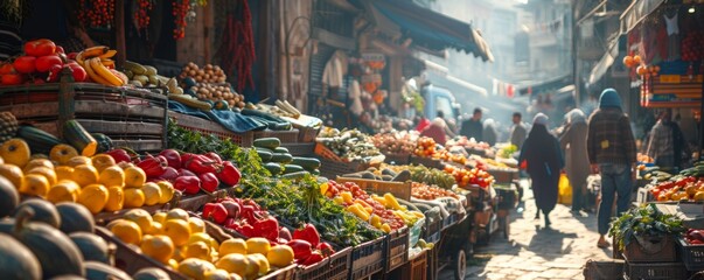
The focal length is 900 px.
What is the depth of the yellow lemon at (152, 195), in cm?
571.9
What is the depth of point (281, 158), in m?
10.078
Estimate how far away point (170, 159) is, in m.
7.145
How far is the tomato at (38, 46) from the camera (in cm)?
717.8
